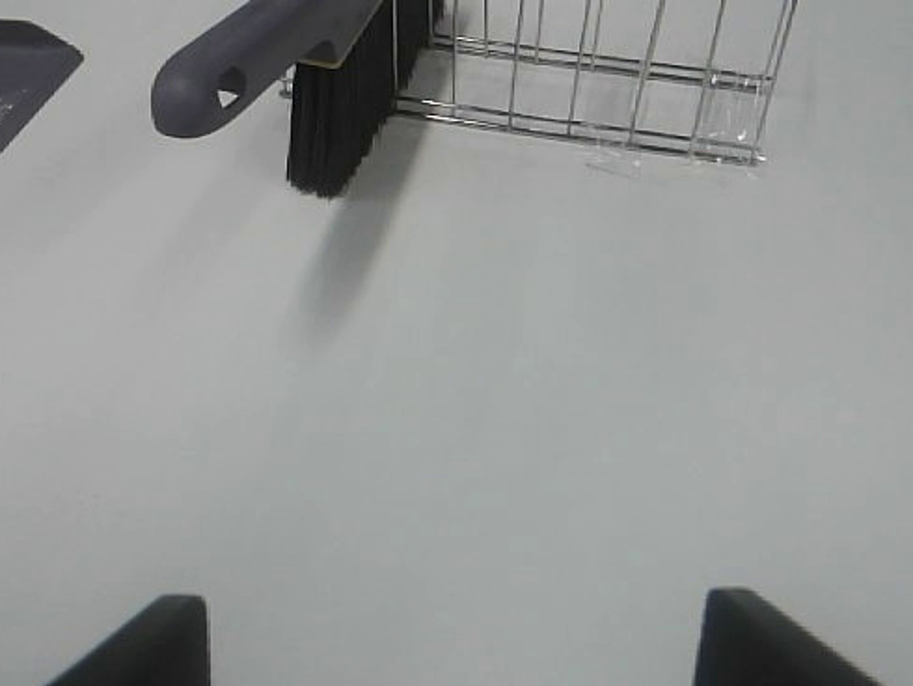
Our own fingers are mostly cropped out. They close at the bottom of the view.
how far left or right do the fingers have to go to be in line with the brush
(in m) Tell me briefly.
Probably 0.068m to the left.
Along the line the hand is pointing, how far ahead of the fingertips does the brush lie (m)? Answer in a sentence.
That'd be 0.269m.
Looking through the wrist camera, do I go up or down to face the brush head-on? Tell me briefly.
In the picture, up.
